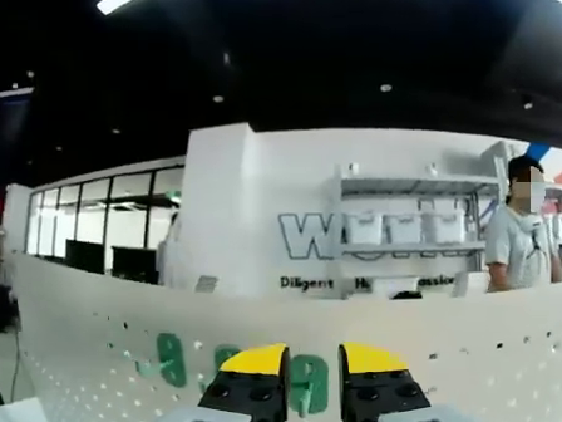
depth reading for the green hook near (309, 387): 0.14m
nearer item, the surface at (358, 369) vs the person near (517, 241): the surface at (358, 369)
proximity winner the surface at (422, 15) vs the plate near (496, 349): the plate near (496, 349)
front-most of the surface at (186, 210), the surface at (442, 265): the surface at (442, 265)
